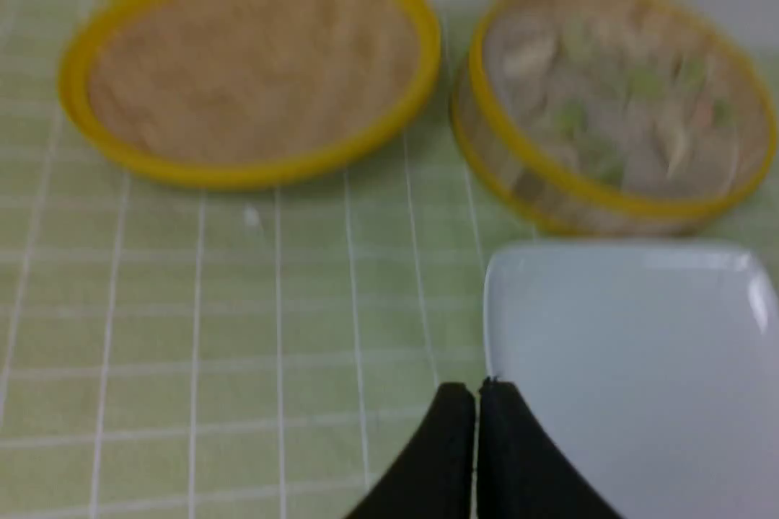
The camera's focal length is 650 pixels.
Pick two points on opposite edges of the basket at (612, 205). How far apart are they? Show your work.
True size ≈ 26.0 cm
Opposite edges: (452, 118), (775, 118)
Apparent size = 775 - 452 = 323 px
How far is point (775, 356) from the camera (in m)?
0.484
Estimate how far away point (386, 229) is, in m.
0.460
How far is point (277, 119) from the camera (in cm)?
43.9
